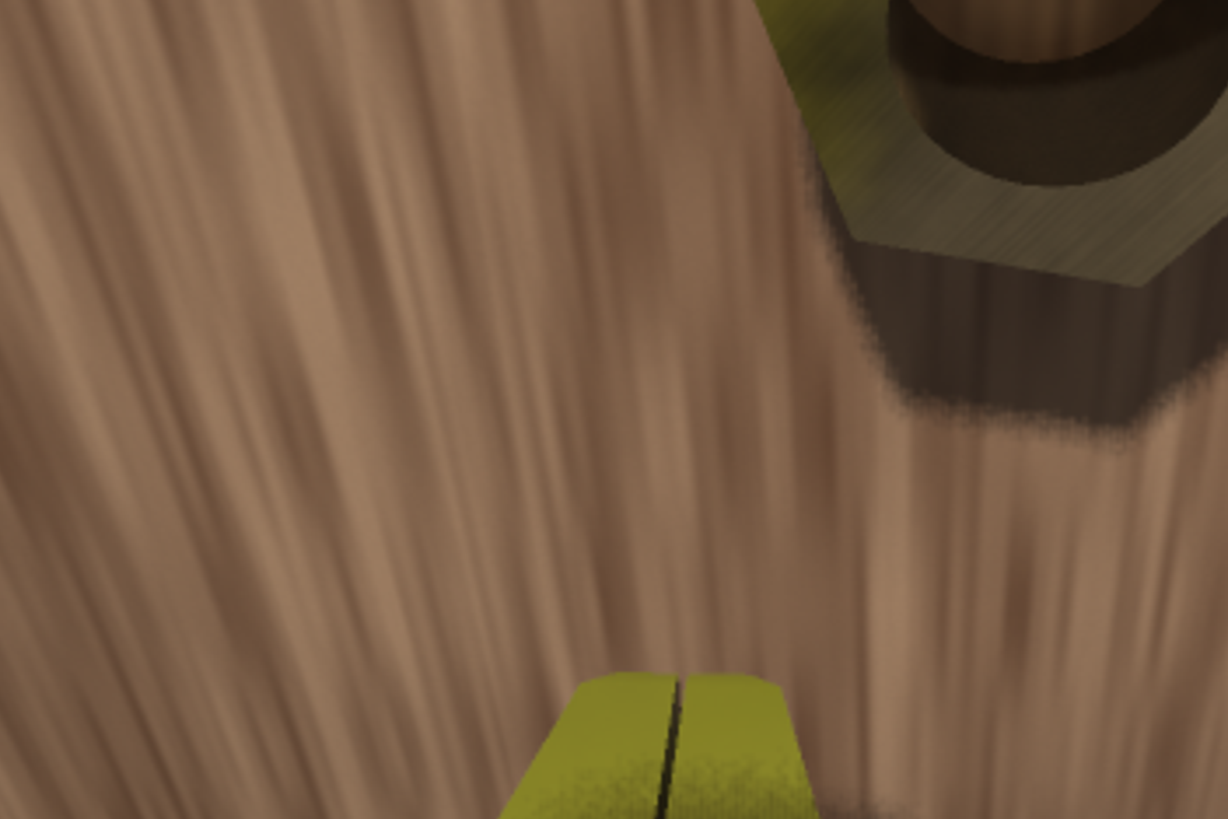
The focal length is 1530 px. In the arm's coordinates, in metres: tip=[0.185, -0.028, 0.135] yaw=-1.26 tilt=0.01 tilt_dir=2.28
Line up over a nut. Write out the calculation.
Nut: pixel (1131, 103)
Spot straight below the gripper: (742, 272)
Error right in the picture ≈ 0.032 m
Error up in the picture ≈ 0.023 m
Picture right, in the arm's axes = (cos(yaw), sin(yaw)) = (cos(-1.26), sin(-1.26)) = (0.306, -0.952)
Picture up, in the arm's axes = (-sin(yaw), cos(yaw)) = (0.952, 0.306)
Move = error right × picture right + error up × picture up = 0.032 × (0.306, -0.952) + 0.023 × (0.952, 0.306) = (0.032, -0.023) m
Target = tip + move = (0.185, -0.028) + (0.032, -0.023) = (0.217, -0.051) m
Length of the move = √(0.032² + (-0.023)²) = 0.039 m
Lined up before the move (within 0.02 m)? 0.039 ≥ 0.02, so no
